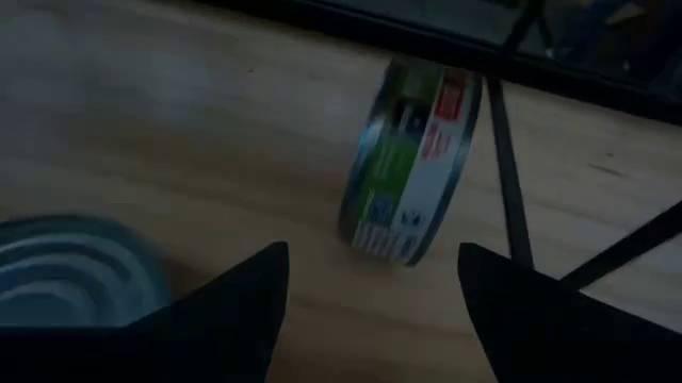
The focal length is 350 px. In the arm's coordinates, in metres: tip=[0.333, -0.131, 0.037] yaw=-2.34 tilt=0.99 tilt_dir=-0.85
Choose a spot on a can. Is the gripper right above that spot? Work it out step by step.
Can: at (410, 160)
Going straight down, the gripper lands at: (353, 306)
Offset right in the image ≈ 0.009 m
Offset up in the image ≈ 0.025 m
Image right, in the arm's axes = (cos(yaw), sin(yaw)) = (cos(-2.34), sin(-2.34)) = (-0.696, -0.718)
Image up, in the arm's axes = (-sin(yaw), cos(yaw)) = (0.718, -0.696)
Move = offset right × image right + offset up × image up = 0.009 × (-0.696, -0.718) + 0.025 × (0.718, -0.696) = (0.012, -0.024) m
Target = tip + move = (0.333, -0.131) + (0.012, -0.024) = (0.345, -0.155) m
Distance to move = √(0.012² + (-0.024)²) = 0.027 m
Lined up (within 0.02 m)? 0.027 ≥ 0.02, so no
